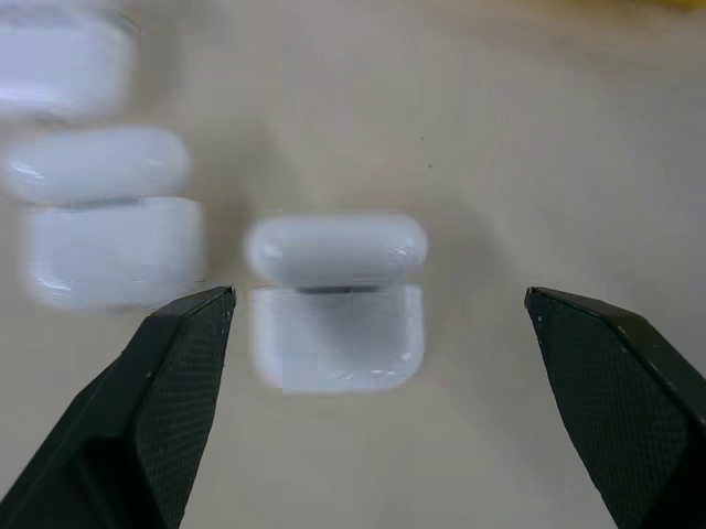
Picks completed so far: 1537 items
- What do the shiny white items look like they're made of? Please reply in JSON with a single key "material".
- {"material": "plastic"}
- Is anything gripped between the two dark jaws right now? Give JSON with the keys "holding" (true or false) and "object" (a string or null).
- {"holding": false, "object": null}
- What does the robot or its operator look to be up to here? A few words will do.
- Probably reaching for a glossy white item
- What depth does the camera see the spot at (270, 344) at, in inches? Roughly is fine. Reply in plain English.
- From the lens, the spot at (270, 344) is about 4 in away.
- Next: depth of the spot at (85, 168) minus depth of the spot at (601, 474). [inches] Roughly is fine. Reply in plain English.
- The spot at (85, 168) is more remote from the camera than the spot at (601, 474) by 2 in.
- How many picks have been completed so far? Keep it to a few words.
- 1537 items
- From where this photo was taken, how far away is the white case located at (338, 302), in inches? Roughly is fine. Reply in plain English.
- The z-distance from the camera to the white case located at (338, 302) is 4 in.
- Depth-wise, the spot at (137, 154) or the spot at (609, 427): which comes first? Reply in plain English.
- In the comparison between the spot at (137, 154) and the spot at (609, 427), the closer to the camera is the spot at (609, 427).
